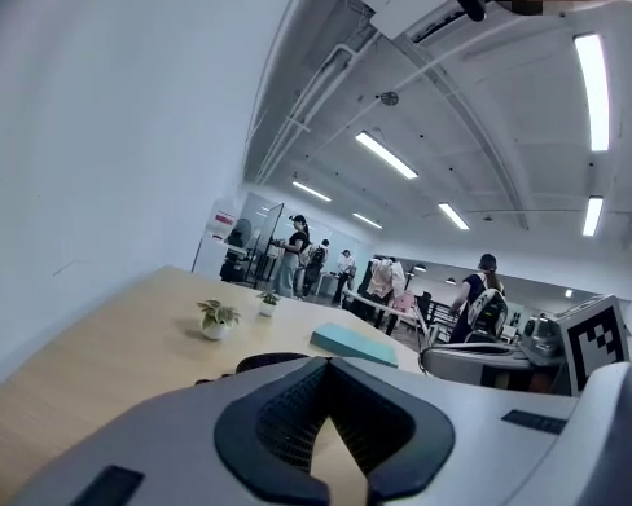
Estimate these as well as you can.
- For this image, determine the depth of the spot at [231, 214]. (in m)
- 2.166 m
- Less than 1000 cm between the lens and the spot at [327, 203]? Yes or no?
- Yes
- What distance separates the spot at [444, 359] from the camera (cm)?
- 14.1 cm
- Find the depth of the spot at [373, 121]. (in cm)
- 306.7 cm
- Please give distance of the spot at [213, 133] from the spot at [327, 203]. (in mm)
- 4621 mm
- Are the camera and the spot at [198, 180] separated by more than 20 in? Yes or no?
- Yes
